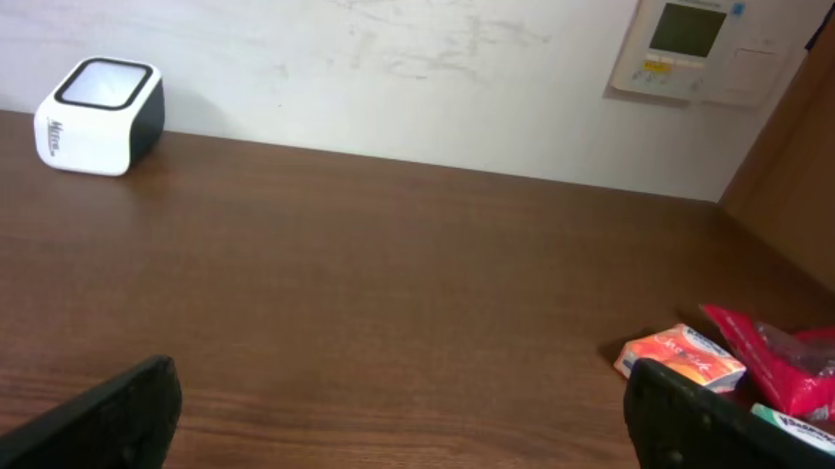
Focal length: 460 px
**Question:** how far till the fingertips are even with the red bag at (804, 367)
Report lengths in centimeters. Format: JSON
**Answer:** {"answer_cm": 18.4}

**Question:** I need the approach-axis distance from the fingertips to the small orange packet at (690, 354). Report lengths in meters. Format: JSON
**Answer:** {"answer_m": 0.196}

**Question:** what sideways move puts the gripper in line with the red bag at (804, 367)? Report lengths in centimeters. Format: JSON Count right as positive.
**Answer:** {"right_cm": 29.0}

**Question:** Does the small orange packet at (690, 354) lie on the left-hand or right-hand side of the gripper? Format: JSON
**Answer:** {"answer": "right"}

